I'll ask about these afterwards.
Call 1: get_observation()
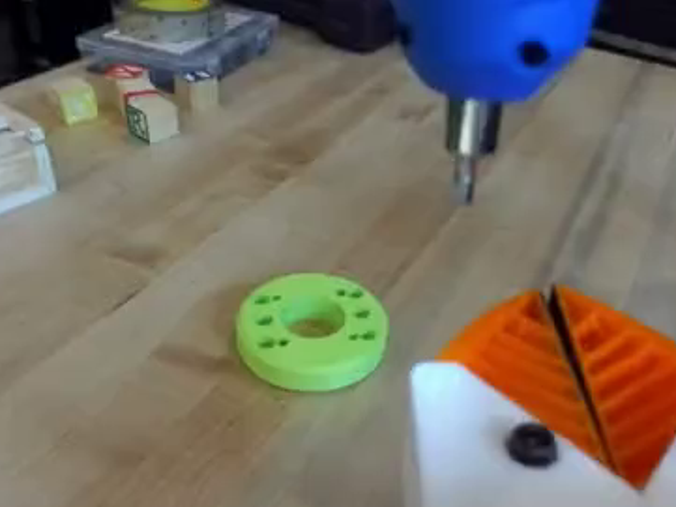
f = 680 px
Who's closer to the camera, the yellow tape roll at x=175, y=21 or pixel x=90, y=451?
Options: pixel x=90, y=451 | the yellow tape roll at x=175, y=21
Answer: pixel x=90, y=451
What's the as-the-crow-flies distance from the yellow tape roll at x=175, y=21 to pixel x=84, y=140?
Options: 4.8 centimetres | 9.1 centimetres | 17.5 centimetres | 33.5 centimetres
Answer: 17.5 centimetres
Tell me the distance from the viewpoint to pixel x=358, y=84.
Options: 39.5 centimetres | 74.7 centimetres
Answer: 74.7 centimetres
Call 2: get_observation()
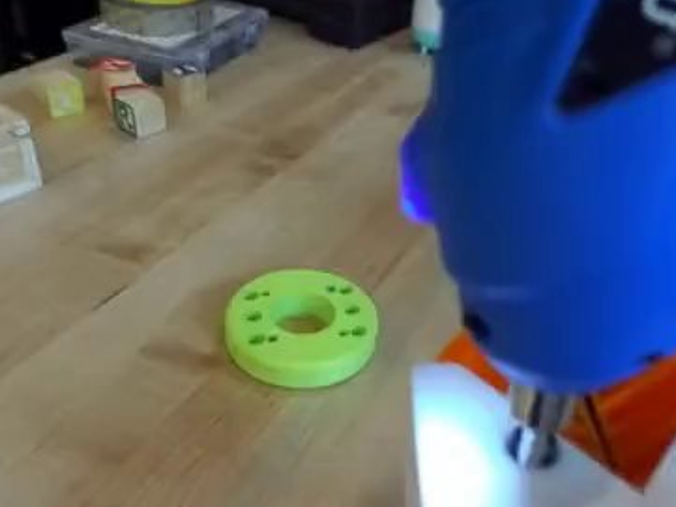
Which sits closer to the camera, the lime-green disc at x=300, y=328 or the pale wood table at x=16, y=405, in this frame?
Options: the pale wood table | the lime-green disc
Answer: the pale wood table
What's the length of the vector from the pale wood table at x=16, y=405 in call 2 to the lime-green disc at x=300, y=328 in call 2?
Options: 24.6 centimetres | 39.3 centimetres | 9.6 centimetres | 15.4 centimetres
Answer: 15.4 centimetres
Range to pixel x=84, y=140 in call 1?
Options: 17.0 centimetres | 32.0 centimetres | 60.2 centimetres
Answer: 60.2 centimetres
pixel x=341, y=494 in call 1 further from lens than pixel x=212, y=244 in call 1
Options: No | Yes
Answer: No
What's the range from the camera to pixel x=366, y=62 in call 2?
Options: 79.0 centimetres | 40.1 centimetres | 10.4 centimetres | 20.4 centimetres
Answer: 79.0 centimetres
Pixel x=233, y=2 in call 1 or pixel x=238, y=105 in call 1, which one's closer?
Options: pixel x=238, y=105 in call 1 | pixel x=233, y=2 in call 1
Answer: pixel x=238, y=105 in call 1
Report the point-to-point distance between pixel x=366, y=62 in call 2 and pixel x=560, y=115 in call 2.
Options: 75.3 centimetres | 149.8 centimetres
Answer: 75.3 centimetres
